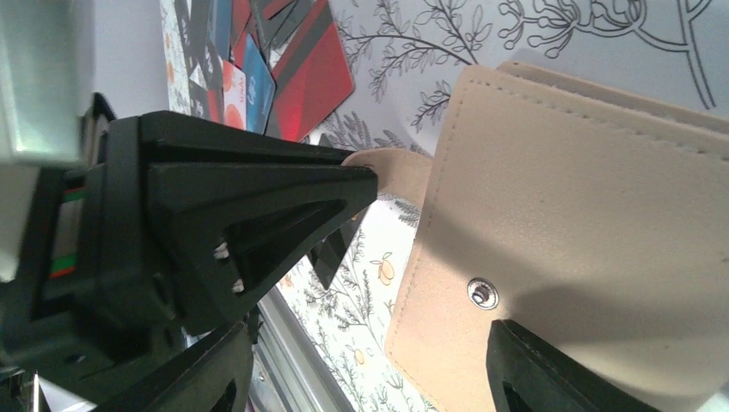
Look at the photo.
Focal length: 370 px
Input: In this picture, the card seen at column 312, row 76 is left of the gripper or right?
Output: Left.
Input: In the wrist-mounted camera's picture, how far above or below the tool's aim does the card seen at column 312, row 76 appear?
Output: Up: 2.0 in.
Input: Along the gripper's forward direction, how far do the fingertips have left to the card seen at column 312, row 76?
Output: Roughly 5.5 in.
